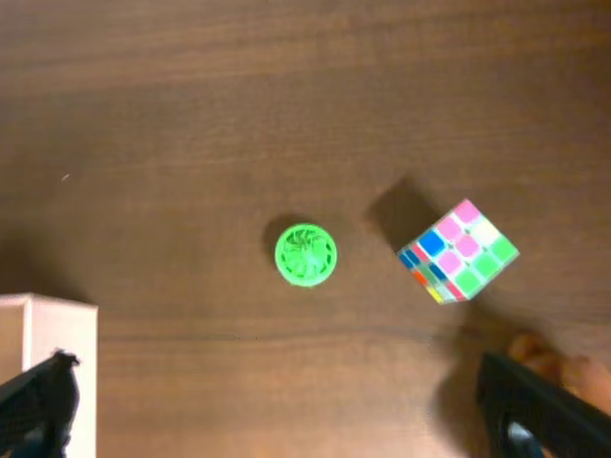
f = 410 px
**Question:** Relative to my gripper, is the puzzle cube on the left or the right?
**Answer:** Right

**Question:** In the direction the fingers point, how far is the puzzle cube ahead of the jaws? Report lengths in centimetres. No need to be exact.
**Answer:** 21 centimetres

